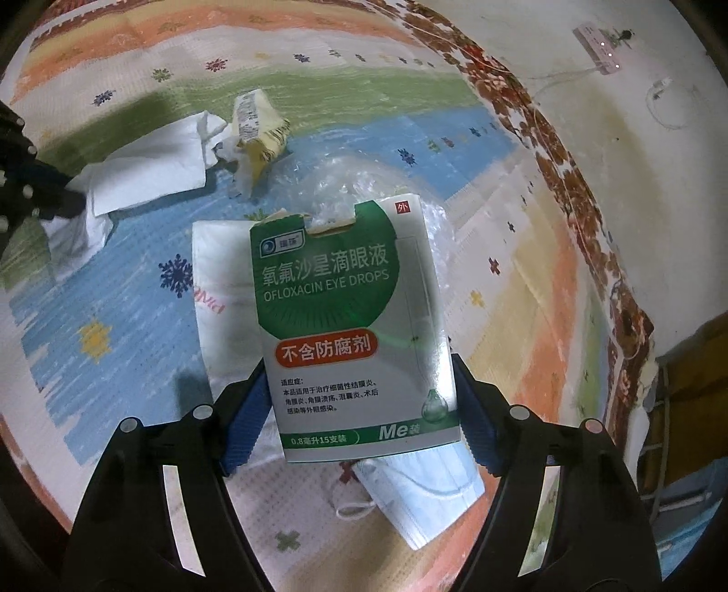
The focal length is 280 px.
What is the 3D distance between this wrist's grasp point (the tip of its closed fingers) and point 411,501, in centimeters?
9.7

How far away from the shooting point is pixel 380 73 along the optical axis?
0.316m

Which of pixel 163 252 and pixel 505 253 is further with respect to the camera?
pixel 505 253

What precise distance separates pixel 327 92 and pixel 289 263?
0.239m

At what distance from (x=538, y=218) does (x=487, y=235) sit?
0.231 metres

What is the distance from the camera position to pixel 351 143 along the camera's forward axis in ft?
0.751

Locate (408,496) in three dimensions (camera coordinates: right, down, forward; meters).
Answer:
(0.028, 0.125, 0.131)

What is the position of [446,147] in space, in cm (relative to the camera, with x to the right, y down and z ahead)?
(10.8, -17.9, 31.4)

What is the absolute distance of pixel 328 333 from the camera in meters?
0.099

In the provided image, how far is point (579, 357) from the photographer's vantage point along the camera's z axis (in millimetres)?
375

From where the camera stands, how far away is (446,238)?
15.6cm

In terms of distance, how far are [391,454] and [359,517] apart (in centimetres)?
8.3

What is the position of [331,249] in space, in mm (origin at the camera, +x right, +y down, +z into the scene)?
(-11, -14, 103)

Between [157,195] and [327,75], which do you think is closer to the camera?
[157,195]

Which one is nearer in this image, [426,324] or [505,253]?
[426,324]

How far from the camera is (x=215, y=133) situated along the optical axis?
138 mm

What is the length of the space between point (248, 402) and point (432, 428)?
65mm

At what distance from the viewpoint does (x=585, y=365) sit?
0.386m

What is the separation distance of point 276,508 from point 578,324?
552 millimetres

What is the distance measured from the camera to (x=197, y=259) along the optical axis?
12.8cm

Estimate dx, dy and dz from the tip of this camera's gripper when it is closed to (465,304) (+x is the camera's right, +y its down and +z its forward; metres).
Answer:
(0.088, -0.022, 0.100)

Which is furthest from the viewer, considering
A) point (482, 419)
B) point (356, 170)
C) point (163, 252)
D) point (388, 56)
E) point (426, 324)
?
point (388, 56)

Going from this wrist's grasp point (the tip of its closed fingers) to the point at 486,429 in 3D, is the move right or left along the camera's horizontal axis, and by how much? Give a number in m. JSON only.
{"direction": "right", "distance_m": 0.036}

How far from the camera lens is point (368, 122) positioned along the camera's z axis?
25.3cm

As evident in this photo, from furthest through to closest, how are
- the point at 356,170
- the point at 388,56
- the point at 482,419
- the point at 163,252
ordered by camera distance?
the point at 388,56, the point at 356,170, the point at 163,252, the point at 482,419

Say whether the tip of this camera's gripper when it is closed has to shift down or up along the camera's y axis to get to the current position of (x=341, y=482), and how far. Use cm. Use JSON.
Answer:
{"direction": "down", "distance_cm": 7.5}

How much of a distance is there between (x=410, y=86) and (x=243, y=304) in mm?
404
